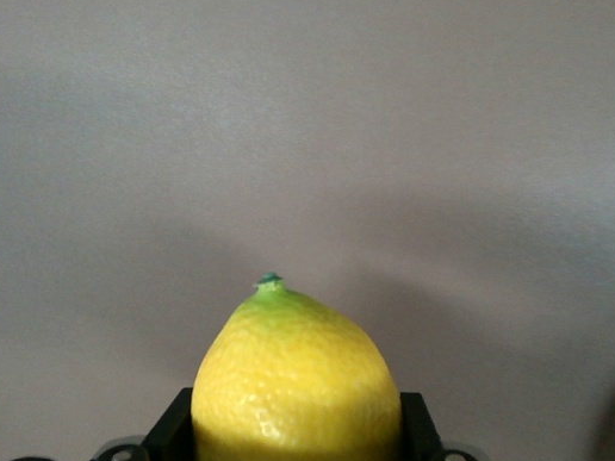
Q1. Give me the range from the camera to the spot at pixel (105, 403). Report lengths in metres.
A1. roughly 0.263 m

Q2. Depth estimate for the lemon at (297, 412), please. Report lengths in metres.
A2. roughly 0.118 m

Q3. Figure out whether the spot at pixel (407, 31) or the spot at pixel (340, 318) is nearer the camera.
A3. the spot at pixel (340, 318)

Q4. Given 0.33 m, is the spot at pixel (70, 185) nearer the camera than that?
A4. yes

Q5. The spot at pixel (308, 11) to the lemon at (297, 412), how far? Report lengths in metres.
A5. roughly 0.185 m

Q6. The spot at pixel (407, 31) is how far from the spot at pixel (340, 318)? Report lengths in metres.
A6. roughly 0.148 m

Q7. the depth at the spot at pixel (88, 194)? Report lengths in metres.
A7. roughly 0.248 m

